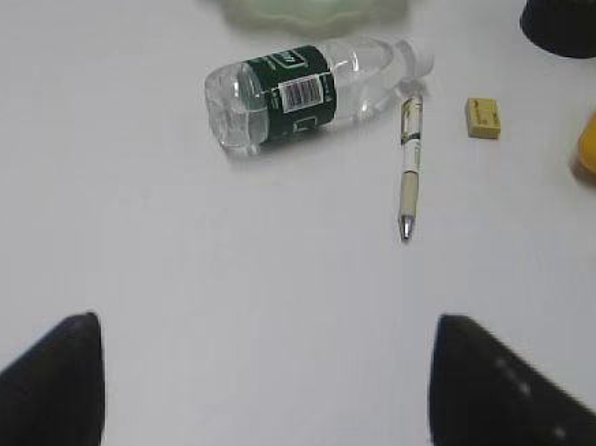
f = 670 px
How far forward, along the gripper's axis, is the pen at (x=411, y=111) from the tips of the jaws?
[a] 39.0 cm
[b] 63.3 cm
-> [a]
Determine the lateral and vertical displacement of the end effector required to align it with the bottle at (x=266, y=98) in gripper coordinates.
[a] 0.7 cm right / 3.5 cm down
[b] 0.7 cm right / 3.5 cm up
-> [a]
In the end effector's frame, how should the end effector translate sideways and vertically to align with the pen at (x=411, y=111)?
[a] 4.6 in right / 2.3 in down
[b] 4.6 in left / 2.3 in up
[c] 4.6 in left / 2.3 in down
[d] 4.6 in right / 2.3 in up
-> [a]
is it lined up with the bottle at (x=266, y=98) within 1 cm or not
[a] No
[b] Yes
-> [a]
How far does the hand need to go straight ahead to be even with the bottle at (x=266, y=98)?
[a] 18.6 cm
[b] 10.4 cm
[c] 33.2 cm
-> [c]
